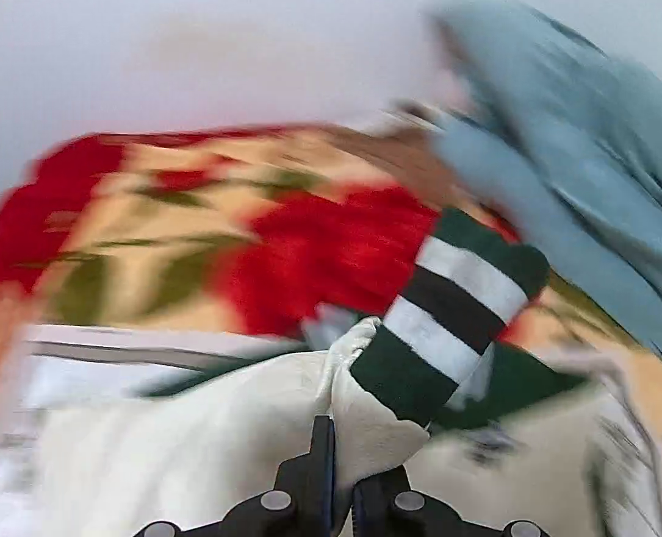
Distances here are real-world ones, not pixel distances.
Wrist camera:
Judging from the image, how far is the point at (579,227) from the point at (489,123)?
262 millimetres

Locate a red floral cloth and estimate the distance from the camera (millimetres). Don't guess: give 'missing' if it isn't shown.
(189,233), 527 millimetres

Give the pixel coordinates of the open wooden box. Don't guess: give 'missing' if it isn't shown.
missing

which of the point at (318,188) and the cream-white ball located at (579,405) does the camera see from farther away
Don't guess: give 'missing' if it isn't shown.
missing

